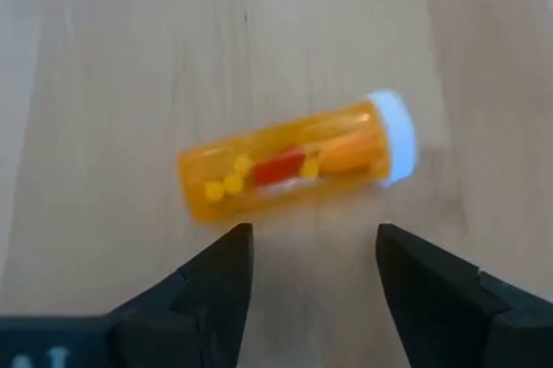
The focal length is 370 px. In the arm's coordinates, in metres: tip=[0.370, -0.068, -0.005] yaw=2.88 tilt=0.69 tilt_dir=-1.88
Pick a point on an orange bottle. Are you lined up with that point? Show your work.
Orange bottle: at (294, 160)
Where the gripper would land, going straight down: (315, 248)
Offset right in the image ≈ -0.008 m
Offset up in the image ≈ 0.022 m
Image right, in the arm's axes = (cos(yaw), sin(yaw)) = (cos(2.88), sin(2.88)) = (-0.966, 0.259)
Image up, in the arm's axes = (-sin(yaw), cos(yaw)) = (-0.259, -0.966)
Move = offset right × image right + offset up × image up = -0.008 × (-0.966, 0.259) + 0.022 × (-0.259, -0.966) = (0.002, -0.023) m
New position = tip + move = (0.370, -0.068) + (0.002, -0.023) = (0.372, -0.091) m
Distance to move = √(0.002² + (-0.023)²) = 0.023 m
Lined up (within 0.02 m)? 0.023 ≥ 0.02, so no
